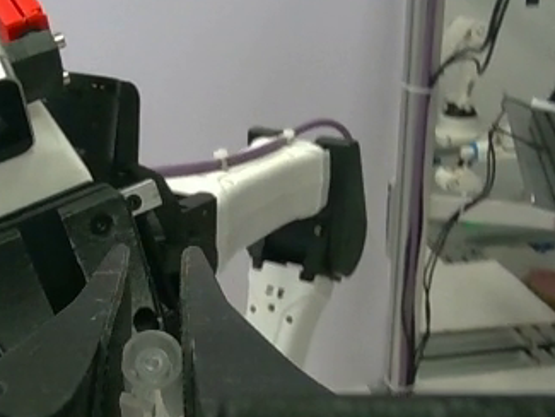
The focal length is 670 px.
Depth to pixel (301, 310), please. Roughly is fine.
566 millimetres.
i need the depth for pixel (417, 231)
Roughly is fine.
812 millimetres.
Can you measure pixel (257, 192) to pixel (103, 313)? Roughly is fine.
347 millimetres.
In this picture, how far from the camera is pixel (103, 313)? Roughly is fine.
103 millimetres.
